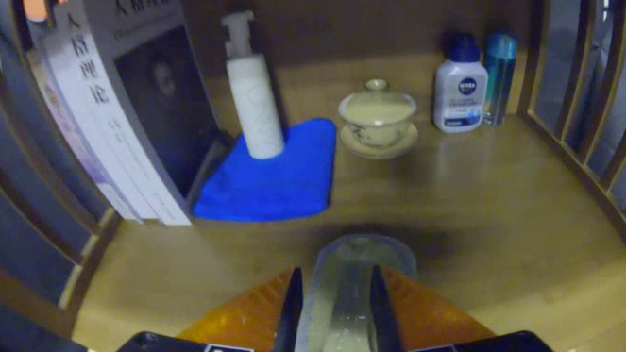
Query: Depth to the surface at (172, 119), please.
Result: 27.7 centimeters
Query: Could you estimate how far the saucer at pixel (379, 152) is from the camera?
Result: 31.8 centimeters
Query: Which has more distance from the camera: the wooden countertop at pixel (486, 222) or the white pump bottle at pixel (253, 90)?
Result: the white pump bottle
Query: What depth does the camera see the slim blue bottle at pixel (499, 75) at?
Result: 29.8 centimeters
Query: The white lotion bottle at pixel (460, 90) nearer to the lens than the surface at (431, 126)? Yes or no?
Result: yes
